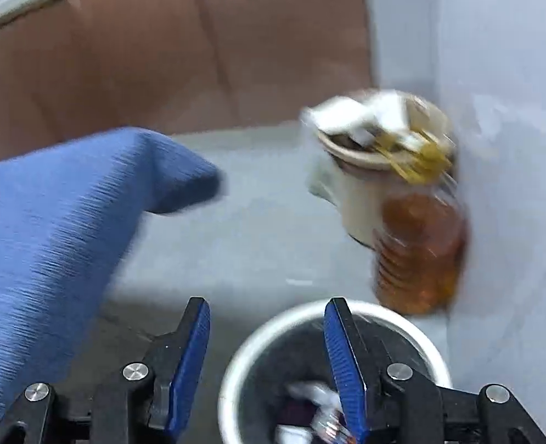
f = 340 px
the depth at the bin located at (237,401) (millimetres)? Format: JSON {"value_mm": 342}
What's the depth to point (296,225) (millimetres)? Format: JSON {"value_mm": 870}
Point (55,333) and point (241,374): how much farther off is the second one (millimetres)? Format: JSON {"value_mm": 122}
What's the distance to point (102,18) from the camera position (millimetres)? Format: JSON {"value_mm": 856}
